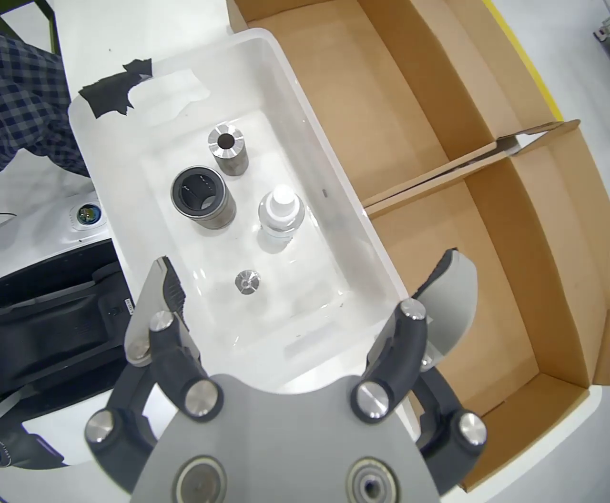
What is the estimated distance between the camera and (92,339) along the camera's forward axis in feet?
1.708

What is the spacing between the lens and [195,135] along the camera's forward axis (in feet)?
0.942

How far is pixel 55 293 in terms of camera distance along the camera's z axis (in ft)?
1.875

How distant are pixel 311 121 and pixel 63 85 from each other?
47.1cm

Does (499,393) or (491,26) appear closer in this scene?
(499,393)

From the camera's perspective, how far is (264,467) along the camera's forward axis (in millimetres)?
46

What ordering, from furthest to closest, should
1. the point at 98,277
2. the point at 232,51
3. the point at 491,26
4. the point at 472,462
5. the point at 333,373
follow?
the point at 98,277 > the point at 491,26 > the point at 333,373 > the point at 232,51 > the point at 472,462

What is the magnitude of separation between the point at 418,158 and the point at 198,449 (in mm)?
360

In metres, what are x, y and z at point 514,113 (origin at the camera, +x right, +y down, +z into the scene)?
(0.371, -0.214, 0.348)

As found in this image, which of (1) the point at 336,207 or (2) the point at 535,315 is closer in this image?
(1) the point at 336,207

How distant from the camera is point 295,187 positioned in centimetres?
29.4

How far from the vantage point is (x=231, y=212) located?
258 mm

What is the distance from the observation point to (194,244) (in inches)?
10.87

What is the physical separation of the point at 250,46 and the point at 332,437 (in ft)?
0.948

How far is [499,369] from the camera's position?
0.943 ft

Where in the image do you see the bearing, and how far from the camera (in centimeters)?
(202, 197), 27.1 centimeters

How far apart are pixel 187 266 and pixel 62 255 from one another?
412mm

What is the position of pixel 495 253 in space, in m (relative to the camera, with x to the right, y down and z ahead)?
(0.283, 0.017, 0.304)
